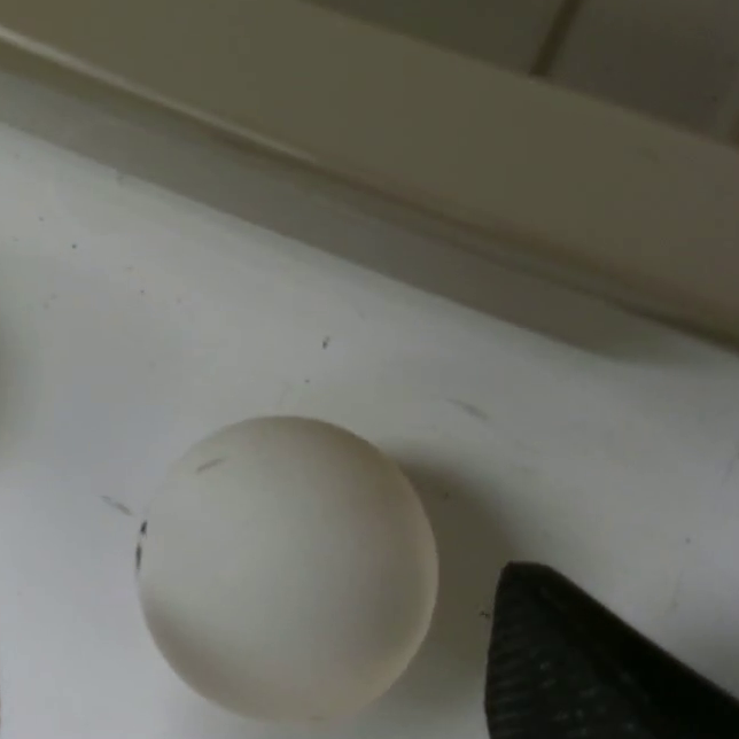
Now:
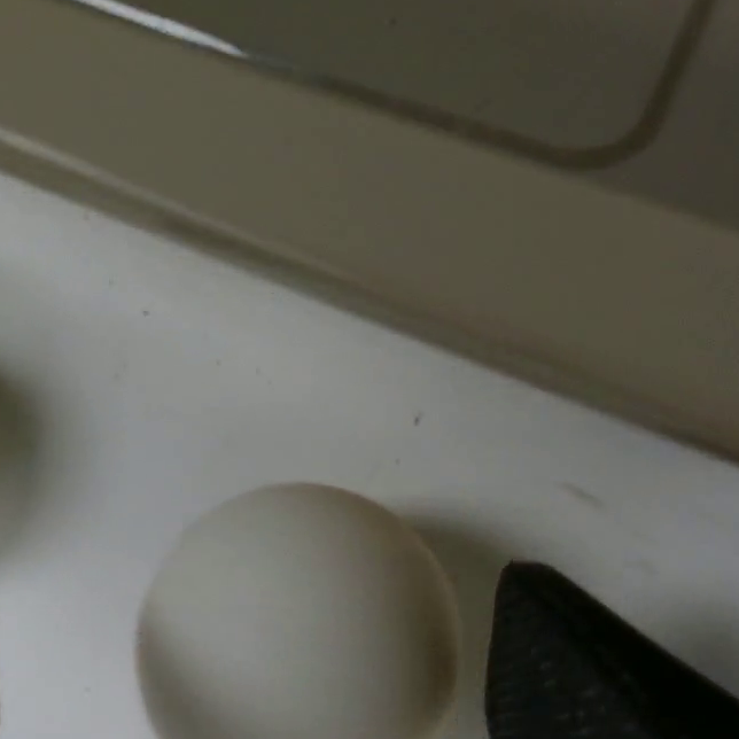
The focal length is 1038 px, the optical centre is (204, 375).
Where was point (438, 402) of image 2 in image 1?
[346, 328]
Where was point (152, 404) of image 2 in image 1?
[79, 331]
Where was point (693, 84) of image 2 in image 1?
[580, 40]
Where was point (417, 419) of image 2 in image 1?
[325, 344]
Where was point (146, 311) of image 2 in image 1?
[74, 245]
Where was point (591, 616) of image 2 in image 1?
on the gripper
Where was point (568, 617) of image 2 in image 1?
on the gripper
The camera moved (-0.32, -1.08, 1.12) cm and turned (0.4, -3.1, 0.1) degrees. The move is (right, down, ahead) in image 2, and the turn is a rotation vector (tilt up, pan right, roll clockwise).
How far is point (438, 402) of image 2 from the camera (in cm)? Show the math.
Same point in image 1: (346, 328)
Lens distortion: small
Without the rotation = (346, 328) rotated by (-0.4, 3.1, -0.1) degrees = (404, 335)
Parallax in y = 335 - 402 = -67 px
Pixels from centre = 335 - 375 = -40 px
Depth = (focal length × move down - pixels from centre × move ahead) / parallax = (1038 × (-1.08) - (-40) × 1.12) / (-67) = (-1121.04 - (-44.8)) / (-67) = -1076.24 / (-67) = 16.1 cm
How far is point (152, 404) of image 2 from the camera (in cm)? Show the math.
Same point in image 1: (79, 331)
Lens distortion: small
Without the rotation = (79, 331) rotated by (-0.4, 3.1, -0.1) degrees = (136, 339)
Parallax in y = 339 - 404 = -65 px
Pixels from centre = 339 - 375 = -36 px
Depth = (focal length × move down - pixels from centre × move ahead) / parallax = (1038 × (-1.08) - (-36) × 1.12) / (-65) = (-1121.04 - (-40.32)) / (-65) = -1080.72 / (-65) = 16.6 cm
